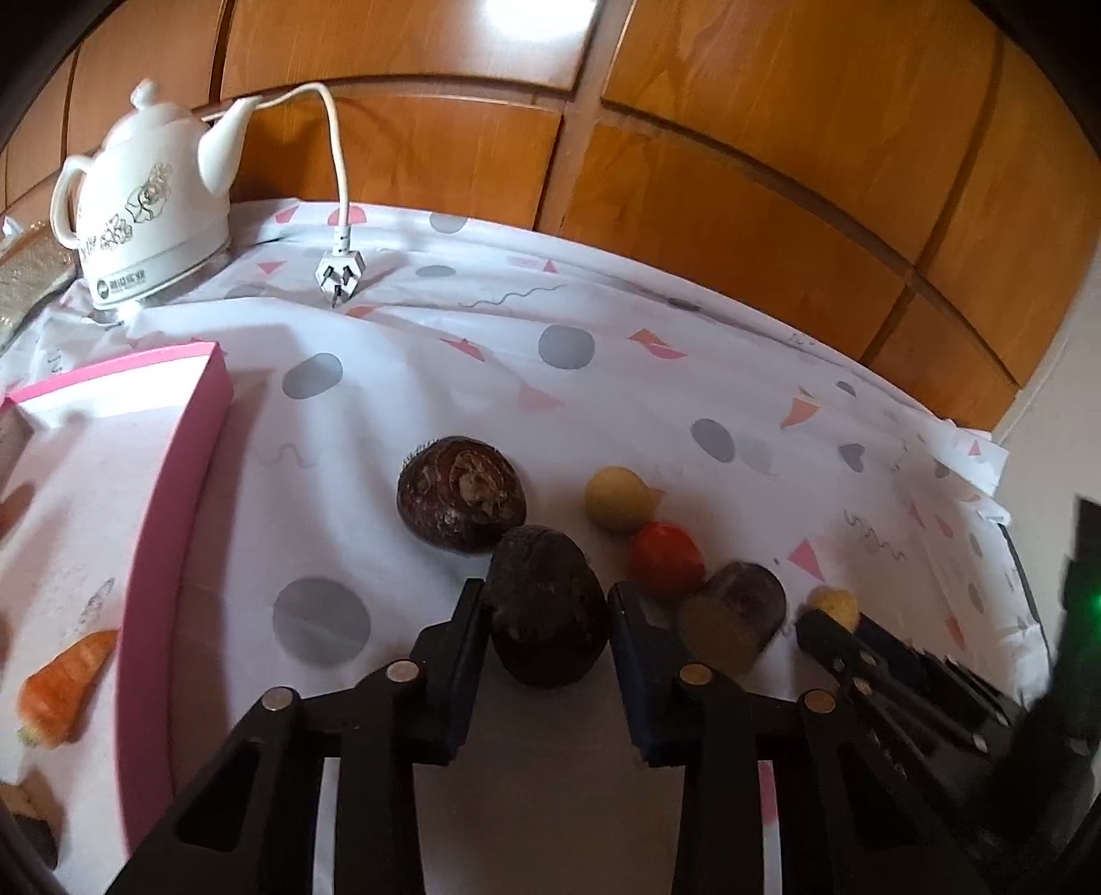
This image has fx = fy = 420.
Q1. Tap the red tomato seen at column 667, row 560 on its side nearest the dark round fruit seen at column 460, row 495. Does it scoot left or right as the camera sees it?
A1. right

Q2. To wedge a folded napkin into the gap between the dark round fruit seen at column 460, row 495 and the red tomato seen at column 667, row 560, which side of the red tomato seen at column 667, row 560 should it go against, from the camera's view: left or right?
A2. left

